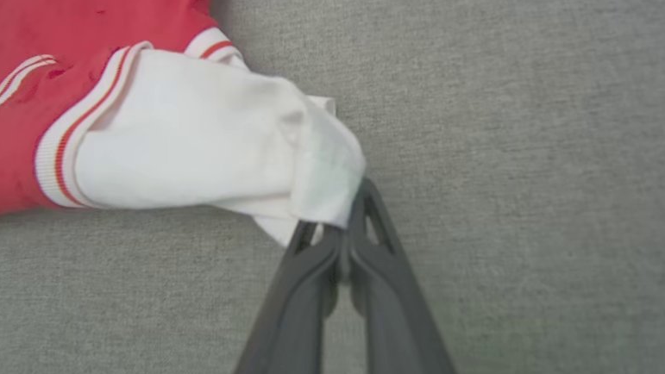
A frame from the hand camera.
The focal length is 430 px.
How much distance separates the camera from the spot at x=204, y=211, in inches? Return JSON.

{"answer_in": 6.4}

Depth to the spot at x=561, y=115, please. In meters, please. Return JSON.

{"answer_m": 0.144}

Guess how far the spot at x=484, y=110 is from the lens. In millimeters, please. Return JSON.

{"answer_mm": 151}

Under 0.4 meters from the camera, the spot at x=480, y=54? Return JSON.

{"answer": true}

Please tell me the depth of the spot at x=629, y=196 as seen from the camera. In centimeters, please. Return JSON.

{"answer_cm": 13.1}

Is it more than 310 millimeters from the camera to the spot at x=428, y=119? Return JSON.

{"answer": false}

